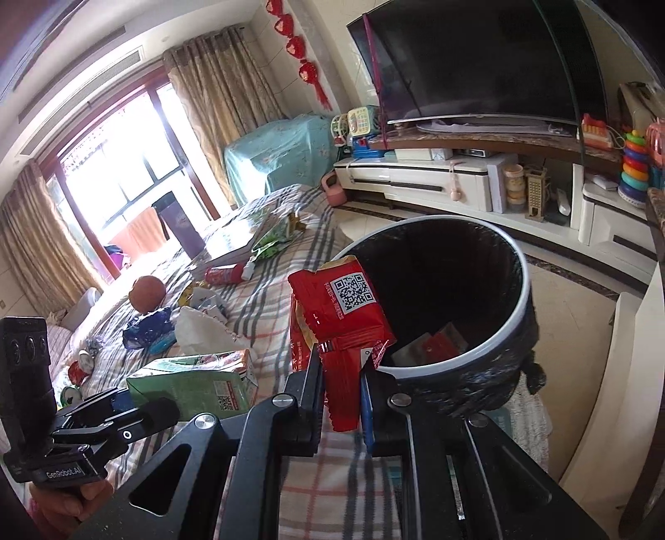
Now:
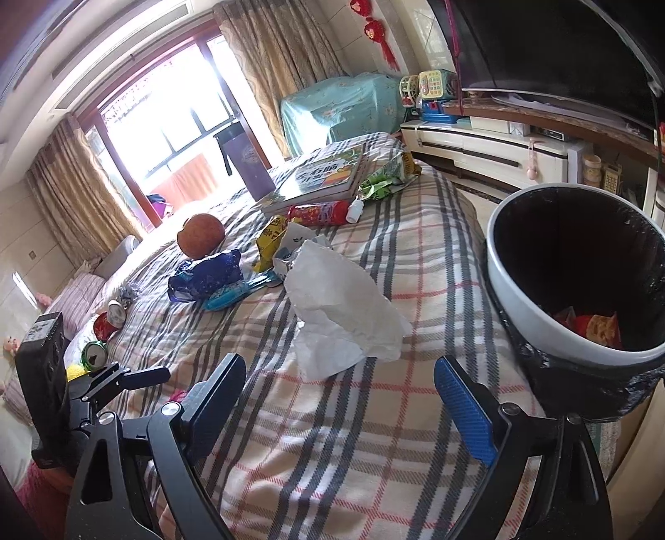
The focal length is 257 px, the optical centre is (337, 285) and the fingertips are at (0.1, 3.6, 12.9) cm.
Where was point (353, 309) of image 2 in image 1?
[210, 345]
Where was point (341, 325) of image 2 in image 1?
[203, 355]
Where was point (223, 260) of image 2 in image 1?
[158, 316]
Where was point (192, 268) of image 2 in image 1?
[138, 323]
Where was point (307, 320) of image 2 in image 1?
[185, 353]
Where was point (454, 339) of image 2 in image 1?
[279, 363]
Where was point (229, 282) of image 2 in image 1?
[164, 332]
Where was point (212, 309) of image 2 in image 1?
[154, 353]
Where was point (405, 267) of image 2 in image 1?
[267, 314]
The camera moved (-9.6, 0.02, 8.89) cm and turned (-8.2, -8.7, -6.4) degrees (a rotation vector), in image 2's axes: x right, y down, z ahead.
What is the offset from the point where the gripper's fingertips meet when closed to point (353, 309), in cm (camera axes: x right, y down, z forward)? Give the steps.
Match in image 1: (210, 345)
Lens distortion: too large to triangulate
Depth by eye ≈ 13.6 cm
Right of the camera = (x - centre x) × depth / focal length = (353 - 337) × 13.6 / 257 = 0.8 cm
Down from the camera = (y - centre y) × depth / focal length = (309 - 285) × 13.6 / 257 = 1.3 cm
From the fingertips = (right, down, depth) - fingertips = (0.8, 1.3, 13.6) - (0.1, 3.6, 12.9) = (0.7, -2.3, 0.7) cm
Between the fingers? no
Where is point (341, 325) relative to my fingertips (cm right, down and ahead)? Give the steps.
Match in image 1: (203, 355)
Lens distortion: too large to triangulate
Depth by eye ≈ 13.8 cm
Right of the camera = (x - centre x) × depth / focal length = (341 - 337) × 13.8 / 257 = 0.2 cm
Down from the camera = (y - centre y) × depth / focal length = (325 - 285) × 13.8 / 257 = 2.1 cm
From the fingertips = (right, down, depth) - fingertips = (0.2, 2.1, 13.8) - (0.1, 3.6, 12.9) = (0.1, -1.5, 0.9) cm
Between the fingers? maybe
